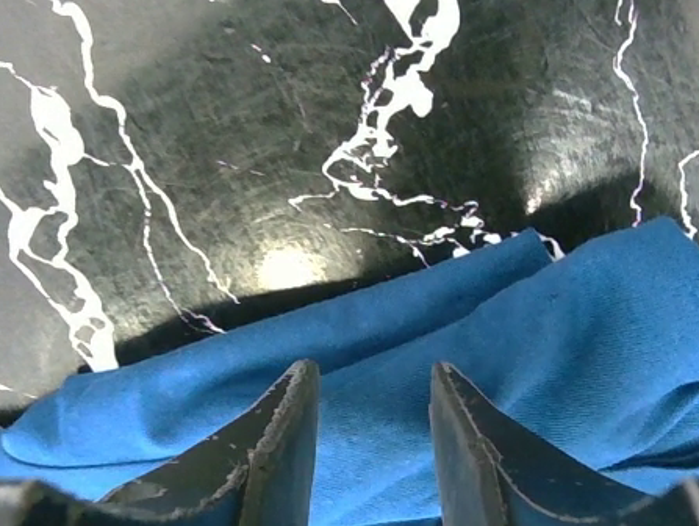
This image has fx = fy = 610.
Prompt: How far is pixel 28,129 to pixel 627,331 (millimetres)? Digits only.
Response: 169

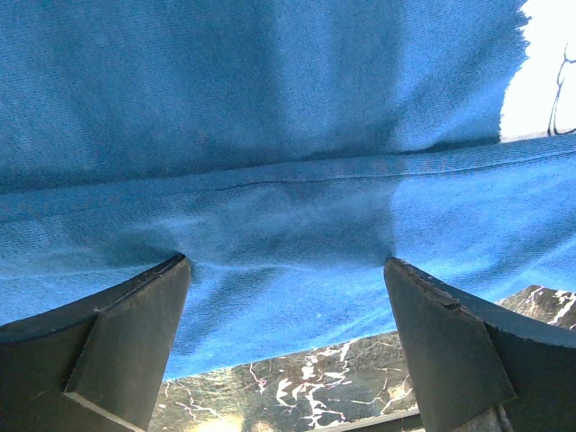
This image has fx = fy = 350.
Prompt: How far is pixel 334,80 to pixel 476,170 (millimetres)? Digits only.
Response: 70

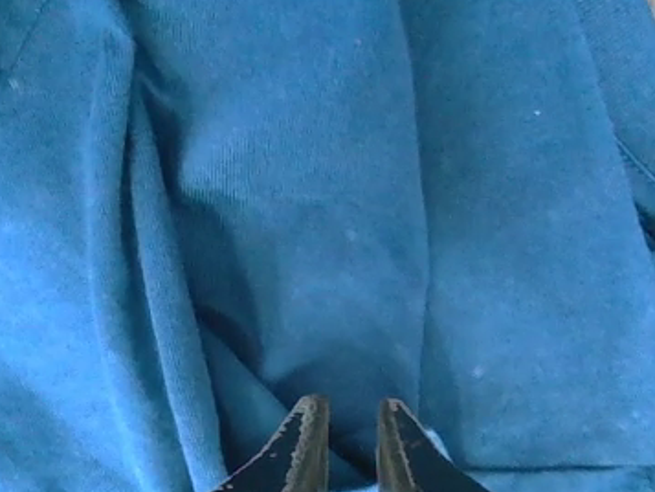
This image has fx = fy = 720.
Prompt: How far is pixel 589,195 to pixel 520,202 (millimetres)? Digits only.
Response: 15

